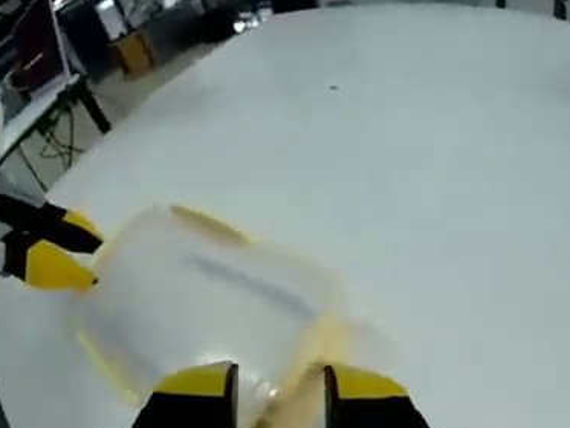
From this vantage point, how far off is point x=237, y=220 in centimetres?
approx. 30.1 centimetres
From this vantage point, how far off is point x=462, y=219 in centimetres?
approx. 22.8 centimetres
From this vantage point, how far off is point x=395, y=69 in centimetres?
approx. 43.2 centimetres
